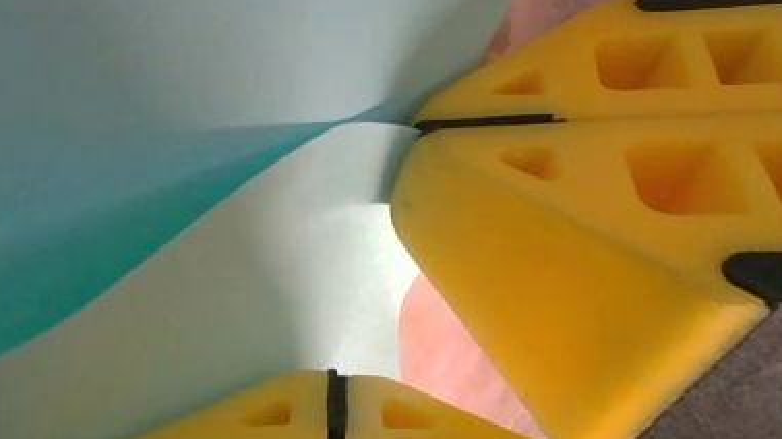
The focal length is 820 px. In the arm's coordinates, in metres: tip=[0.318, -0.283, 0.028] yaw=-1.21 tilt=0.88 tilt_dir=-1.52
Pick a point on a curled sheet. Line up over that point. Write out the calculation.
Curled sheet: pixel (288, 278)
Going straight down, the gripper lands at: (292, 379)
Gap right in the picture ≈ 0.002 m
Gap up in the picture ≈ 0.015 m
Picture right, in the arm's axes = (cos(yaw), sin(yaw)) = (cos(-1.21), sin(-1.21)) = (0.353, -0.936)
Picture up, in the arm's axes = (-sin(yaw), cos(yaw)) = (0.936, 0.353)
Move = gap right · picture right + gap up · picture up = 0.002 · (0.353, -0.936) + 0.015 · (0.936, 0.353) = (0.015, 0.003) m
New position = tip + move = (0.318, -0.283) + (0.015, 0.003) = (0.333, -0.280) m
Length of the move = √(0.015² + 0.003²) = 0.015 m
Lined up before moving (within 0.02 m)? 0.015 < 0.02, so yes
